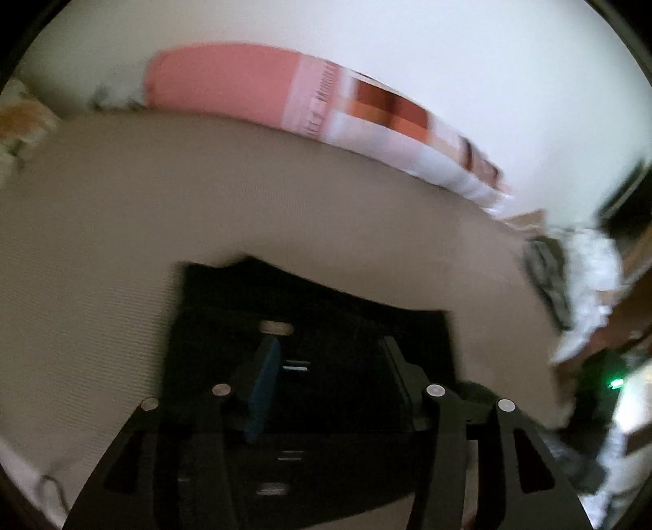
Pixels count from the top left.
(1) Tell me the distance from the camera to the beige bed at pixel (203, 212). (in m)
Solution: 0.257 meters or so.
